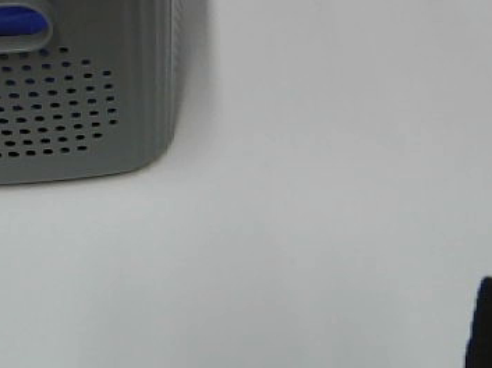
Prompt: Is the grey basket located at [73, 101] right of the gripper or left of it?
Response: It's left for the grey basket located at [73, 101].

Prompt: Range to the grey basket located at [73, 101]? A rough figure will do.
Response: 383 mm from the camera.

